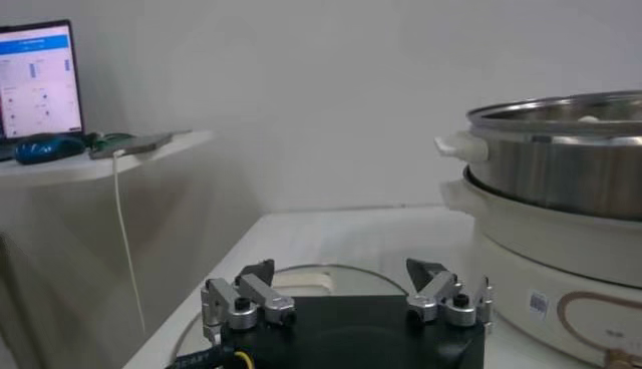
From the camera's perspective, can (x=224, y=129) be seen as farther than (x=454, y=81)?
Yes

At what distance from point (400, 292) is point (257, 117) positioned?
0.481 m

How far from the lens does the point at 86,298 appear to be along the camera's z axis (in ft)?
3.148

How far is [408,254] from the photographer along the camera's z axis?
53.0cm

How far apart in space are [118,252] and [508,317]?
0.934m

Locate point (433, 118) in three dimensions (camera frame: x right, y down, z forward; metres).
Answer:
(0.223, -0.140, 0.668)

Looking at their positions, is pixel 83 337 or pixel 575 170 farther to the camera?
pixel 83 337

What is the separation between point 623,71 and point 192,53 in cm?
83.7

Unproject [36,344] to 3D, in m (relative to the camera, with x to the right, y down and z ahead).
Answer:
(-0.924, 0.503, 1.050)

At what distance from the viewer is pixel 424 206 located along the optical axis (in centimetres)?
72.2

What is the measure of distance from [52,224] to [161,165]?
1.312 ft

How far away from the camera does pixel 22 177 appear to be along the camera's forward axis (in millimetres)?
374

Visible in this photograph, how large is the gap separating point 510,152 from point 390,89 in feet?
1.325

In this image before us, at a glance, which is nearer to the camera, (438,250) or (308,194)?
(438,250)

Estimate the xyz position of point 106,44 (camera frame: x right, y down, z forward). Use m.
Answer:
(-0.484, -0.318, 0.726)

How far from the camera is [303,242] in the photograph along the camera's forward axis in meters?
0.613

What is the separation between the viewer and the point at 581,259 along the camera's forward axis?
0.268 meters

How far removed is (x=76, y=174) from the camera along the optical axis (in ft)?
1.196

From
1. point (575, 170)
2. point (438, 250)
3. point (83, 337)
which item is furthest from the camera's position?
point (83, 337)

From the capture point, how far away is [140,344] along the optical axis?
98.0cm

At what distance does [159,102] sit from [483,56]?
0.690 m

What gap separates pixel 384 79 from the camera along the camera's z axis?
661mm

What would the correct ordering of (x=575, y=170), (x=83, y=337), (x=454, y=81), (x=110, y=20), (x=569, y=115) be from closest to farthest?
(x=575, y=170) → (x=569, y=115) → (x=454, y=81) → (x=110, y=20) → (x=83, y=337)
